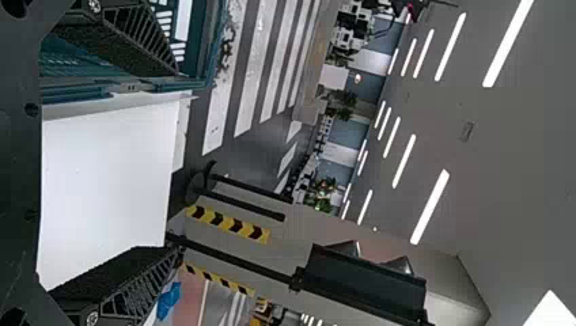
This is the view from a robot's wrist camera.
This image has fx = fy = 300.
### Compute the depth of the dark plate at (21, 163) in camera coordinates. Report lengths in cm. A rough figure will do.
From the lens, the dark plate at (21, 163) is about 14 cm away.

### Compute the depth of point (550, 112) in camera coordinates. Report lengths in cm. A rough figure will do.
From the lens, point (550, 112) is about 238 cm away.

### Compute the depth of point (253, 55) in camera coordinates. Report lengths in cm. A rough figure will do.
From the lens, point (253, 55) is about 317 cm away.

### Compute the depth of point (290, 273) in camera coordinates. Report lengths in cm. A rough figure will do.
From the lens, point (290, 273) is about 267 cm away.

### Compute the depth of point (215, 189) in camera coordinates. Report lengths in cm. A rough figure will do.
From the lens, point (215, 189) is about 324 cm away.

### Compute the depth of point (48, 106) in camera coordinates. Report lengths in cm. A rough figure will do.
From the lens, point (48, 106) is about 37 cm away.

